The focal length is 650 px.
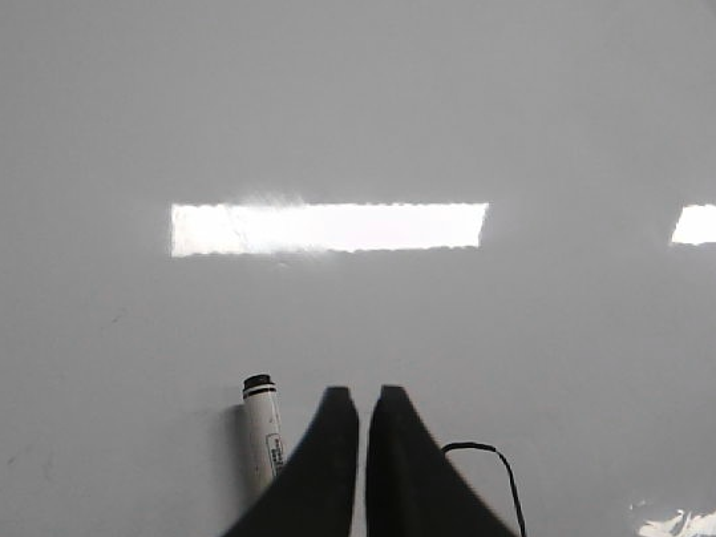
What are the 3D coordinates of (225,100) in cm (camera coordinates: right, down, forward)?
(-7.8, -9.9, 38.5)

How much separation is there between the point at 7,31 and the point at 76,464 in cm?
23.7

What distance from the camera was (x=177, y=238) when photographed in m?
0.341

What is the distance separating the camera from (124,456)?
29.3cm

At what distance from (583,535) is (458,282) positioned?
147 millimetres

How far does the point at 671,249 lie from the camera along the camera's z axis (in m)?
0.445

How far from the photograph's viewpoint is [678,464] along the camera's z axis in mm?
380

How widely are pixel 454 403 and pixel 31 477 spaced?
0.660 feet

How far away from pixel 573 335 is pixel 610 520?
10.1 centimetres

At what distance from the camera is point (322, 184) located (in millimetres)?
381

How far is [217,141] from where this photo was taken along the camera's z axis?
1.222 feet

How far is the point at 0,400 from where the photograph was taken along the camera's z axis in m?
0.287

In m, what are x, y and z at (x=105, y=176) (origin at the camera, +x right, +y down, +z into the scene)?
(-0.132, -0.048, 0.344)

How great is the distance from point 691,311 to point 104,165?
1.213ft

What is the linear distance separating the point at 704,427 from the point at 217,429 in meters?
0.287

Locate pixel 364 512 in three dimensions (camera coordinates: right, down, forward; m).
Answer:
(0.001, 0.040, 0.109)

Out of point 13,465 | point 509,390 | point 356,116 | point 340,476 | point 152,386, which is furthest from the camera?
point 356,116

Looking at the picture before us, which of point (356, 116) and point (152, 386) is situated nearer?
point (152, 386)

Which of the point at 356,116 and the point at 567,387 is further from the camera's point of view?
the point at 356,116

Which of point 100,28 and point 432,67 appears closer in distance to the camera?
point 100,28

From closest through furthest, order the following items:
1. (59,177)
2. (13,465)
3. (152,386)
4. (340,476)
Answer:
1. (340,476)
2. (13,465)
3. (152,386)
4. (59,177)

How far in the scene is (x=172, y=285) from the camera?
330 mm

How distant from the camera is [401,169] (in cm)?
40.3
